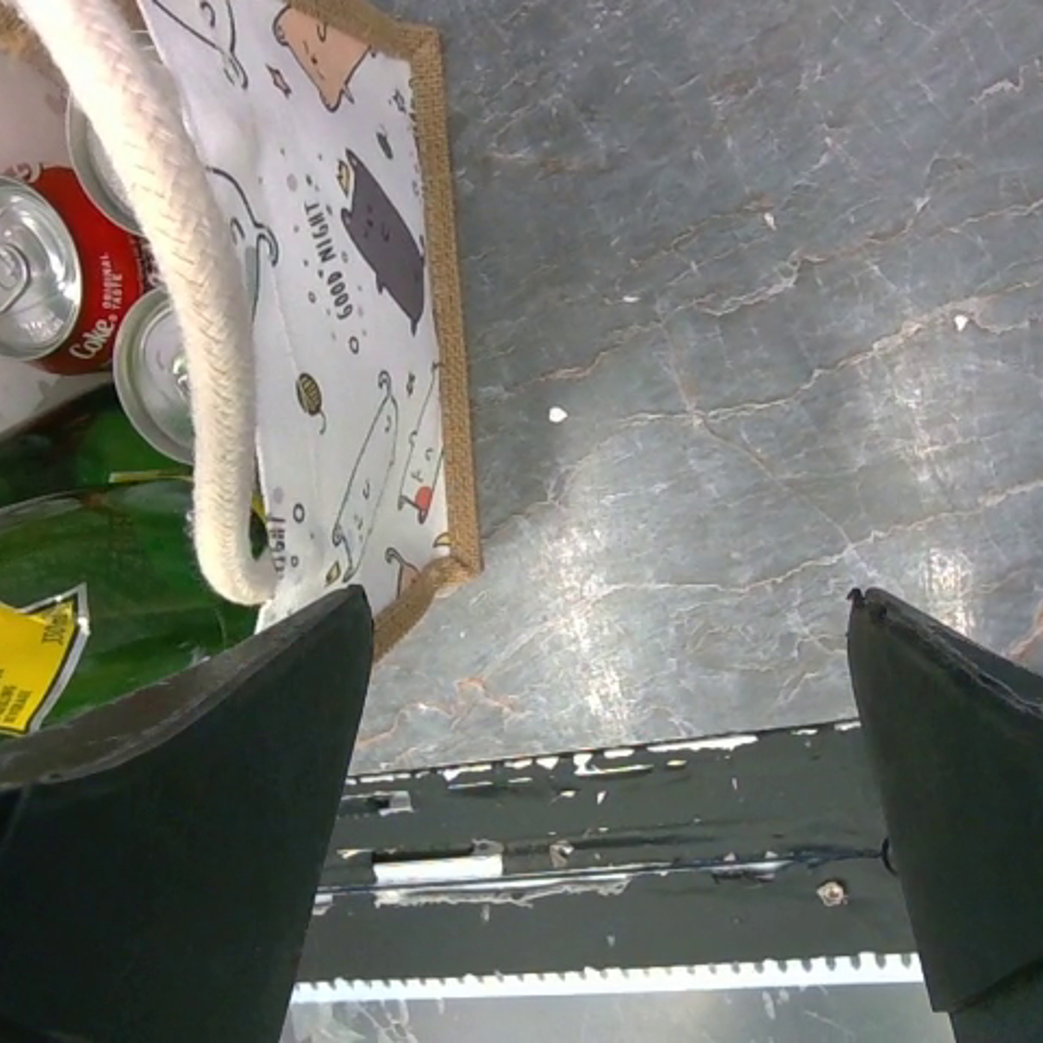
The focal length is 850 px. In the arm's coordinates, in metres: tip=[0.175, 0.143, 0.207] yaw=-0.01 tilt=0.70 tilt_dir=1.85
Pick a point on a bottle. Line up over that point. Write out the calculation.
Bottle: pixel (68, 598)
Where the gripper would land: (727, 460)
Gap right in the image ≈ -0.140 m
Gap up in the image ≈ -0.013 m
Image right, in the arm's axes = (cos(yaw), sin(yaw)) = (cos(-0.01), sin(-0.01)) = (1.000, -0.010)
Image up, in the arm's axes = (-sin(yaw), cos(yaw)) = (0.010, 1.000)
Move = gap right × image right + gap up × image up = -0.140 × (1.000, -0.010) + (-0.013) × (0.010, 1.000) = (-0.140, -0.012) m
Target = tip + move = (0.175, 0.143) + (-0.140, -0.012) = (0.035, 0.131) m
Distance to move = √((-0.140)² + (-0.012)²) = 0.141 m
Lined up before the move (within 0.02 m)? 0.141 ≥ 0.02, so no
